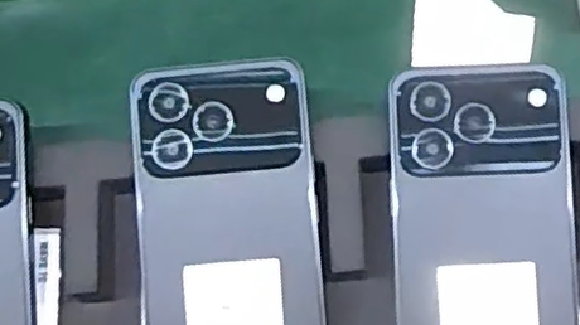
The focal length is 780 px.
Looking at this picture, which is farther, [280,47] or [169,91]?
[280,47]

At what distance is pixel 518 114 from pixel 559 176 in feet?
0.104

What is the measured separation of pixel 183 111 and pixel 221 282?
0.075 m

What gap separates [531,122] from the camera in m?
0.322

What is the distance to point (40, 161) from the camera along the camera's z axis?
35.8 cm

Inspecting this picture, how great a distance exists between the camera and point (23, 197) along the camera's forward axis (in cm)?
34.7

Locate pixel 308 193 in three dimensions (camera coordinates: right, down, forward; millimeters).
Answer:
(8, 13, 330)

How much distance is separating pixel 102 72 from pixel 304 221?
0.147 metres

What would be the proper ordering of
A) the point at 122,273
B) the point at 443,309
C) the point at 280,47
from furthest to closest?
the point at 280,47
the point at 122,273
the point at 443,309

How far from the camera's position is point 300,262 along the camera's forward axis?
0.327m

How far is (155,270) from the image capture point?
0.335 meters

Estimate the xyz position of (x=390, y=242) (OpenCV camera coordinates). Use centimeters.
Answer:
(4.2, 3.4, 32.6)

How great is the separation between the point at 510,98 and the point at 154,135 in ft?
0.497

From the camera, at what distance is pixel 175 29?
41.1 cm

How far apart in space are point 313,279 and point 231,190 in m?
0.051

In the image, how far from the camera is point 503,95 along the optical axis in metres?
0.323

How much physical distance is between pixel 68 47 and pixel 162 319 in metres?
0.159

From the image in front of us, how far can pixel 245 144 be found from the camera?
0.337 meters

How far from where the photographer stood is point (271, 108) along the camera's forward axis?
0.338m

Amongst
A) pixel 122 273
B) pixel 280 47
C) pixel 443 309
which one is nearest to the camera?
pixel 443 309

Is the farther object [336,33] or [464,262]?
[336,33]

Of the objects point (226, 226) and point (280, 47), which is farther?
point (280, 47)

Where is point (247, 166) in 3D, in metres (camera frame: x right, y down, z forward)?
(-0.018, 0.002, 0.337)
